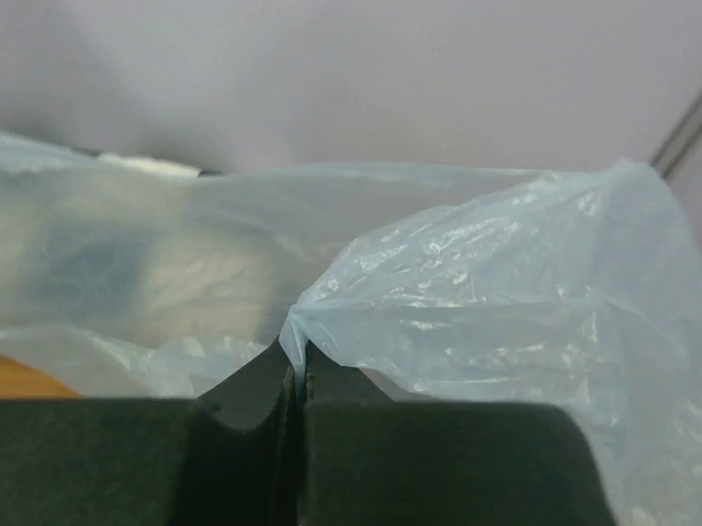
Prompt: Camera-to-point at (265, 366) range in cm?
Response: about 9.7 centimeters

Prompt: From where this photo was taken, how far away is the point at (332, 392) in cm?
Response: about 8.3 centimeters

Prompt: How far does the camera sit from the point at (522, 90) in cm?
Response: about 63.0 centimeters

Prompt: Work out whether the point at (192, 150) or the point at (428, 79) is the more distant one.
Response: the point at (192, 150)

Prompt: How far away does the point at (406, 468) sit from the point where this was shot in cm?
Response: about 3.1 centimeters

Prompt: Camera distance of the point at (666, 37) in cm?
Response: about 56.1 centimeters

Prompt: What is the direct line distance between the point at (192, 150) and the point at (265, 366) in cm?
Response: about 74.6 centimeters

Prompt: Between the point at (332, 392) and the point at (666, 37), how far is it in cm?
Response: about 66.9 centimeters

